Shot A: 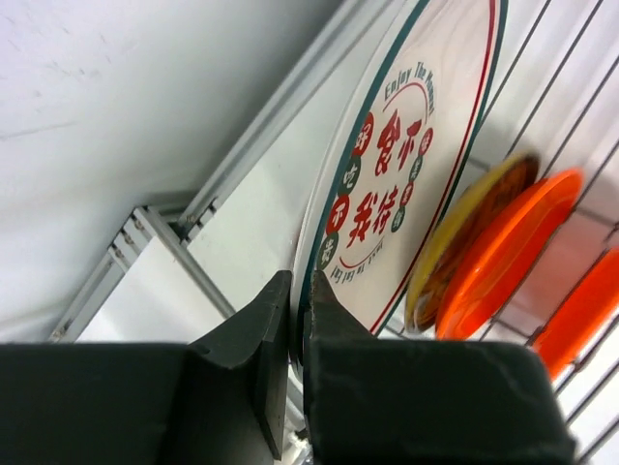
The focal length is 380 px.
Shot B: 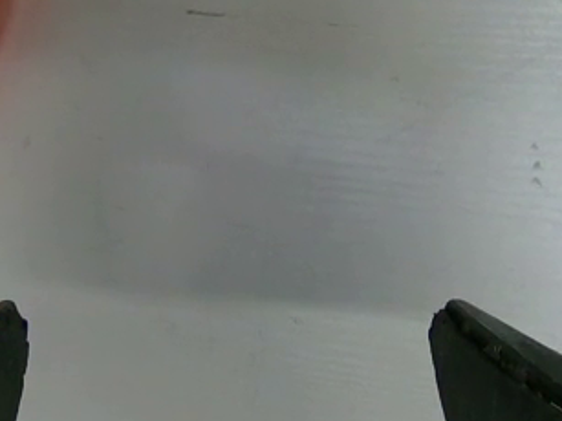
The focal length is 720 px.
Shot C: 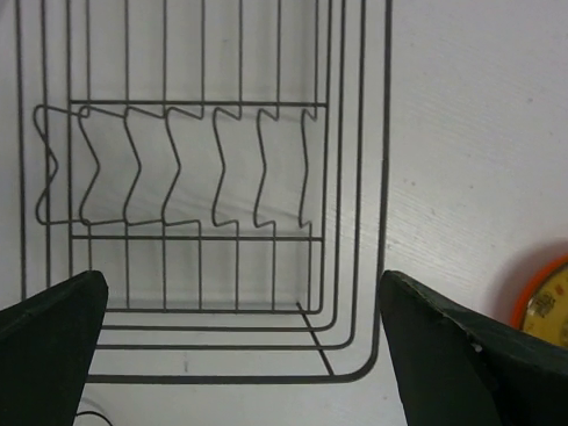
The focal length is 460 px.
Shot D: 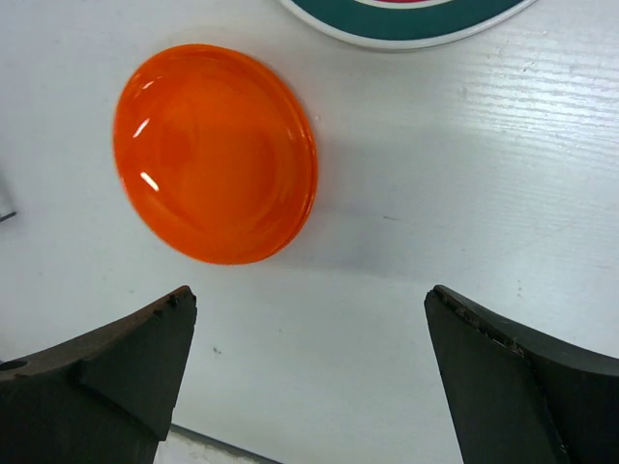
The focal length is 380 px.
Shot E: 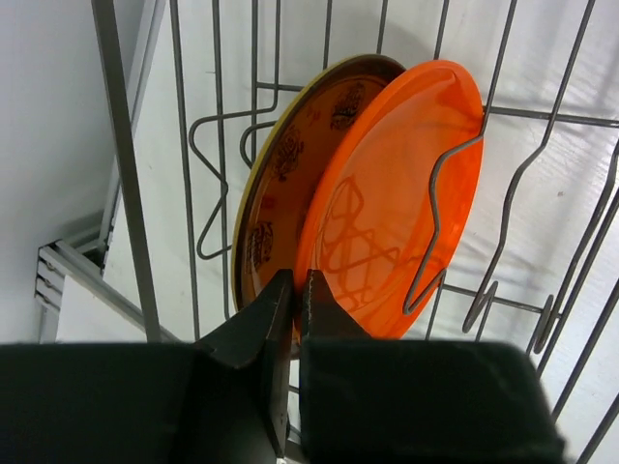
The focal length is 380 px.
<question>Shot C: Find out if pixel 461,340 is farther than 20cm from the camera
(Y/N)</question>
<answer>N</answer>
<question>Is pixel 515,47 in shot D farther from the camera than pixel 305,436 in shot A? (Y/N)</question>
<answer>N</answer>
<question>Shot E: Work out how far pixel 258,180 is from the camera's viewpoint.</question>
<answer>13.4cm</answer>
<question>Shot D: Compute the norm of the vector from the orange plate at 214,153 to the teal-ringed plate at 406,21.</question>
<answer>15.1cm</answer>
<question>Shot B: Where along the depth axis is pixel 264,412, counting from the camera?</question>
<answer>24.7cm</answer>
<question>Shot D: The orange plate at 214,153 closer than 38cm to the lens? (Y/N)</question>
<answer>Y</answer>
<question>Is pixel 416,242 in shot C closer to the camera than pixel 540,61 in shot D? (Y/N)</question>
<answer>N</answer>
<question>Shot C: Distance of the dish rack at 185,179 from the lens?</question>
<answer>38.1cm</answer>
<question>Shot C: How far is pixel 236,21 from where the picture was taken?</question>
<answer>37.9cm</answer>
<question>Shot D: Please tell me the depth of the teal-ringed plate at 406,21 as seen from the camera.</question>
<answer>19.5cm</answer>
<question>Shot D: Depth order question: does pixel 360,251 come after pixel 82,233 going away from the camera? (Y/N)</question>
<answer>N</answer>
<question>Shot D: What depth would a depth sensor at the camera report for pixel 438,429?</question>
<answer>30.3cm</answer>
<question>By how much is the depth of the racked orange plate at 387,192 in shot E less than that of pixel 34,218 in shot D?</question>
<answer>17.1cm</answer>
